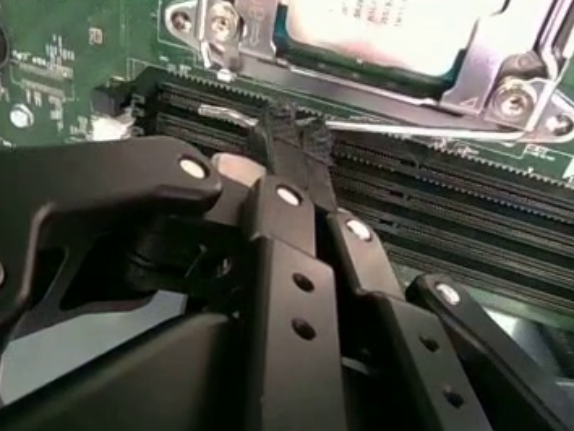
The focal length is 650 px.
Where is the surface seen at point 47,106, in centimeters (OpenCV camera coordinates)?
(-7.4, -3.4, 19.2)

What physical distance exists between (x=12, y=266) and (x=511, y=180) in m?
0.126

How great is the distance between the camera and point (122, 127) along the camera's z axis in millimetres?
168

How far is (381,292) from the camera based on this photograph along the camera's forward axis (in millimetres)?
108

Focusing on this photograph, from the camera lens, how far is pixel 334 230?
12.3cm

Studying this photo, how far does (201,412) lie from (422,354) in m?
0.035

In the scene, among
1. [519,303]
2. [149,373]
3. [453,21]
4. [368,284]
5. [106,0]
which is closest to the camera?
[149,373]

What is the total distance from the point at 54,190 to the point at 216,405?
3.7 cm

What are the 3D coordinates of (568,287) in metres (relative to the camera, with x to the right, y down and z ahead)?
(0.074, 0.019, 0.177)

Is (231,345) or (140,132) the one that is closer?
(231,345)

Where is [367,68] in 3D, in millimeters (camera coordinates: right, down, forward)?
(18, -34, 150)

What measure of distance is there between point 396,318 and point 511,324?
0.344ft

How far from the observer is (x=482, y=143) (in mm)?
160

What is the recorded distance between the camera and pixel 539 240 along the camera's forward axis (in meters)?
0.171

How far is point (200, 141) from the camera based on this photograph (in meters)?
0.179

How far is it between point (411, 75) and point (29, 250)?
10.2cm

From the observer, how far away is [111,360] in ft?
0.240

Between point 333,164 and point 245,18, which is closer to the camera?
point 245,18

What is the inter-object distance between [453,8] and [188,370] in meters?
0.096

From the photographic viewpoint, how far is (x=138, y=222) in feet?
0.338

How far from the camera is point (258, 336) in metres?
0.078

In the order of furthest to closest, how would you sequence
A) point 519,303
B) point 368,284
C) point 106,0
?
point 519,303 → point 106,0 → point 368,284

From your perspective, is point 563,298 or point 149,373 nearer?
point 149,373
